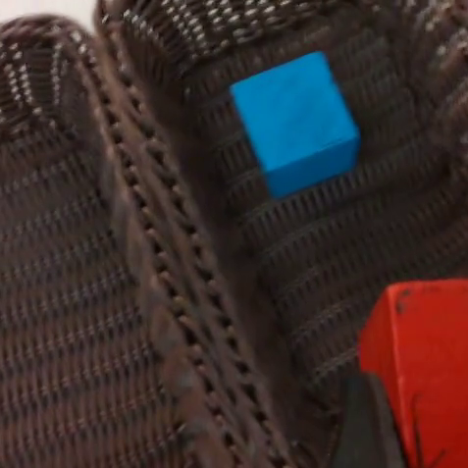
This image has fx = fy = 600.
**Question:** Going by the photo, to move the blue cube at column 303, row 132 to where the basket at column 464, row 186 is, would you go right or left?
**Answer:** right

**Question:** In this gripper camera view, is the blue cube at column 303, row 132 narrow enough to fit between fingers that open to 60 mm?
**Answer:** yes

